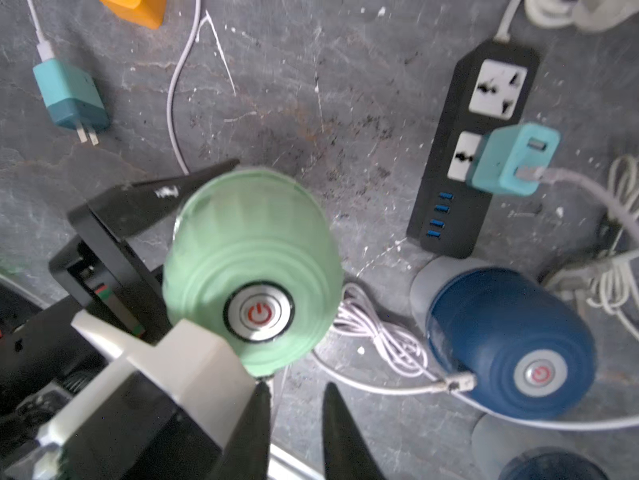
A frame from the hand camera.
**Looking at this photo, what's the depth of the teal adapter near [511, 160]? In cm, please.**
Around 18.7 centimetres.

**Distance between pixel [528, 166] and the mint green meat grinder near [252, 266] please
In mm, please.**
roughly 191 millimetres

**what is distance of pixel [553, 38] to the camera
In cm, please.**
Roughly 24.1 centimetres from the viewpoint.

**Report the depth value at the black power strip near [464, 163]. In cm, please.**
The camera is 23.0 centimetres from the black power strip near [464, 163].

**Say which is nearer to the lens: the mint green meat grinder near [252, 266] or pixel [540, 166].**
That would be the mint green meat grinder near [252, 266].

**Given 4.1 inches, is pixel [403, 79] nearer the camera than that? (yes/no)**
no

